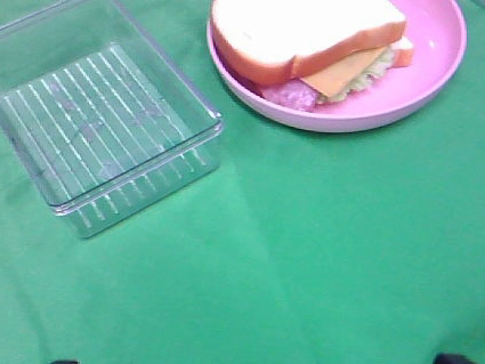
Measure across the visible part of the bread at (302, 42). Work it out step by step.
Real size ≈ 14.0 cm
Endpoints: (215, 42), (393, 42)
Apparent size = 393 - 215 = 178 px
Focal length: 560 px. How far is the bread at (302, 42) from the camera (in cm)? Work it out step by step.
Depth = focal length · real size / apparent size = 560 · 14.0 / 178 = 44.0 cm
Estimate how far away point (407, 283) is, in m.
0.381
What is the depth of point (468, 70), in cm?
47.6
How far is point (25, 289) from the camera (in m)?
0.388
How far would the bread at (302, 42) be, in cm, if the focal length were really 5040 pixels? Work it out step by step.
Depth = focal length · real size / apparent size = 5040 · 14.0 / 178 = 396.4 cm
